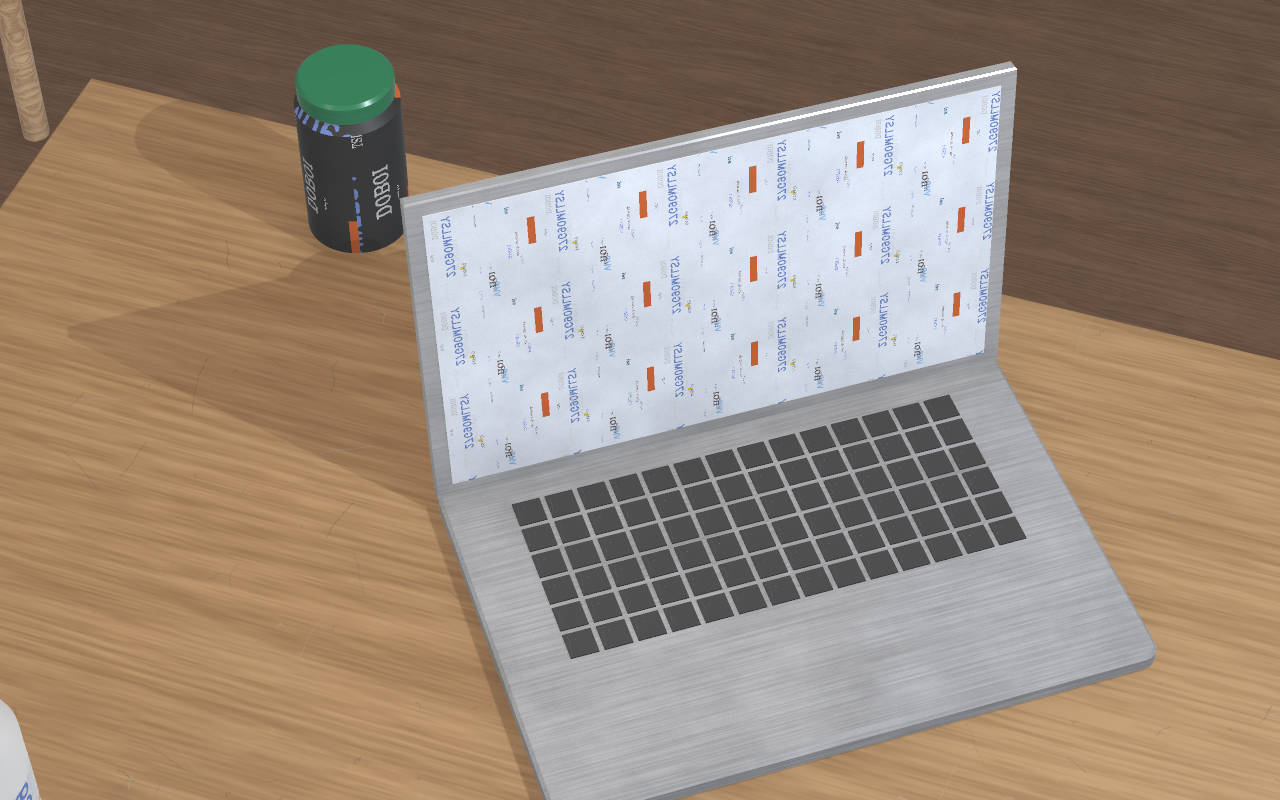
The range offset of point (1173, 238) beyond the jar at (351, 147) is 1.2 meters.
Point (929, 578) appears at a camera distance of 1.5 meters.
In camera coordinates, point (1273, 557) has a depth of 1.5 meters.
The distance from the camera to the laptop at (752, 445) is 1.5 meters.
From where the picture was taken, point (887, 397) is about 1.6 meters away.
